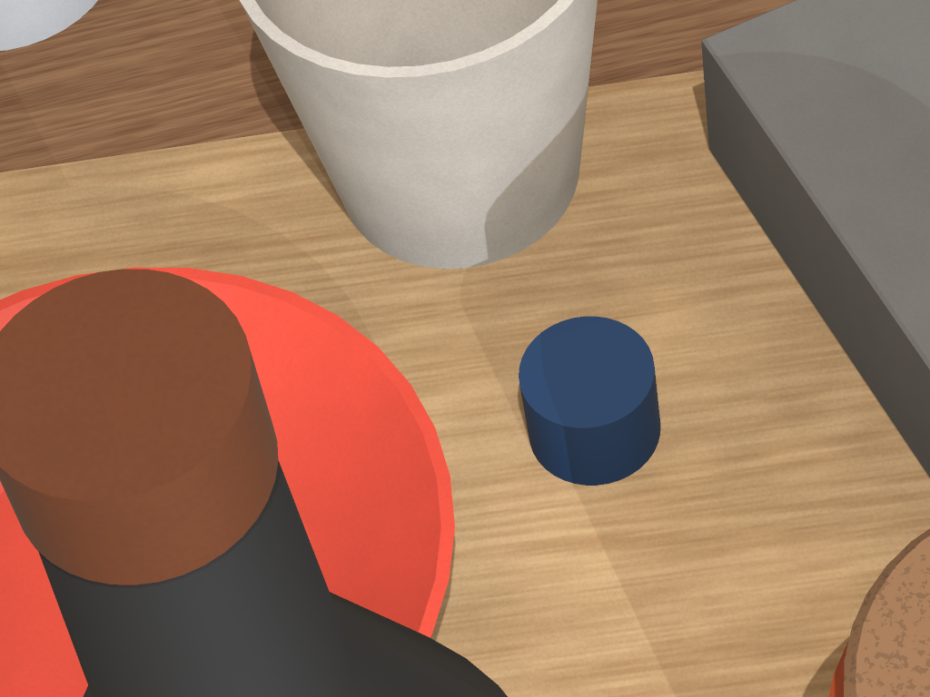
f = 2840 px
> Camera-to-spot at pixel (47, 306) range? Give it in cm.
30.8
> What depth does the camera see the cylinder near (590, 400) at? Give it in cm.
62.8
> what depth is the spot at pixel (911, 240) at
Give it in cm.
62.1
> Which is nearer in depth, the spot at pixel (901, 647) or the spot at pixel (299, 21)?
spot at pixel (901, 647)
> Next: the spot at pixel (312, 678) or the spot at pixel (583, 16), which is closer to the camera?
spot at pixel (312, 678)
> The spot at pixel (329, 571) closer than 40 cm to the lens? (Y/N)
N.
